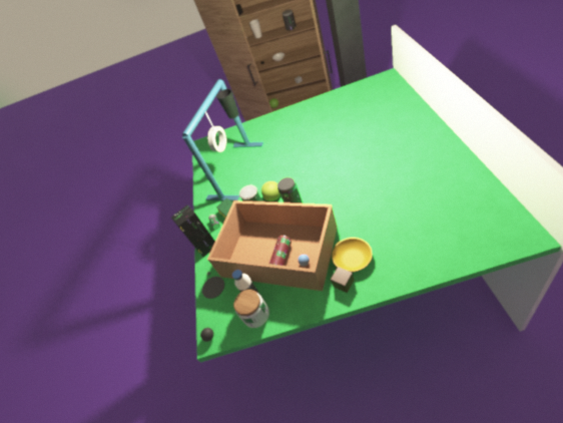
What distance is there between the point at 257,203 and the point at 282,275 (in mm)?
299

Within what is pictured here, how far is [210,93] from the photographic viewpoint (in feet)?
4.688

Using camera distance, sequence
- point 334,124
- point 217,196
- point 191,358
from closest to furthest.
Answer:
point 217,196, point 334,124, point 191,358

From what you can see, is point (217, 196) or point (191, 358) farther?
point (191, 358)

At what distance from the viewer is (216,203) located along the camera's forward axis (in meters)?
1.548

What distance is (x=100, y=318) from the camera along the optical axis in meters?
2.104

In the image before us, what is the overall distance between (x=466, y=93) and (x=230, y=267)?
1017 millimetres

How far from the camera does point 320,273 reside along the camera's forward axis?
3.645 ft

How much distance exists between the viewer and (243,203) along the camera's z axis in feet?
4.374

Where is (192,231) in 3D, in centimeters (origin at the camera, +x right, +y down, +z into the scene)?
(-31.9, 7.0, 127.4)

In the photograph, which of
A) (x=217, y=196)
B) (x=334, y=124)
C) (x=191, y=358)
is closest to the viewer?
(x=217, y=196)

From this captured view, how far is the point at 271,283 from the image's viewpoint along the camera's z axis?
121.0 centimetres

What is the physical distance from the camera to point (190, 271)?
214.3 centimetres

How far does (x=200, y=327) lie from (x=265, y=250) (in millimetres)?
345

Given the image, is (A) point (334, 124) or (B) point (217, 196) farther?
(A) point (334, 124)

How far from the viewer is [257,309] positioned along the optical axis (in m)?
1.074

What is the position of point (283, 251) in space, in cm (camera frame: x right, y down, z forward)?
(0.5, 13.6, 122.8)

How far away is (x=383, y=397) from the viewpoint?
145.2 centimetres

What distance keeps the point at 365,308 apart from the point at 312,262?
237 mm

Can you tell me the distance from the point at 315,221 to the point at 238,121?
64.8 centimetres

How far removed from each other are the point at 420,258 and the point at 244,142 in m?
0.984

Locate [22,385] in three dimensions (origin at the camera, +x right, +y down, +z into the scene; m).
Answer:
(-1.423, 0.955, 1.957)
